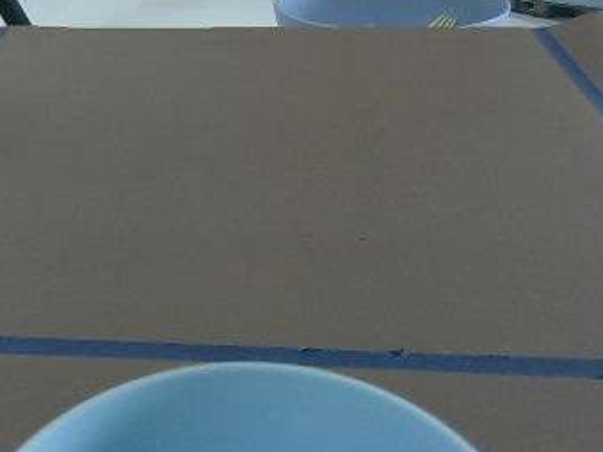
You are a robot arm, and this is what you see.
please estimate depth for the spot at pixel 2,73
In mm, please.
535mm.
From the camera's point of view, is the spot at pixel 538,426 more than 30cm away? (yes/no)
No.
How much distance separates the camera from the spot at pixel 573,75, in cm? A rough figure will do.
54cm.
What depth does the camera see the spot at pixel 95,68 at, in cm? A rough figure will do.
54cm.
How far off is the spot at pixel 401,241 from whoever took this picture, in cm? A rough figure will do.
35cm.
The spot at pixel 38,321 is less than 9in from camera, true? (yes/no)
No.
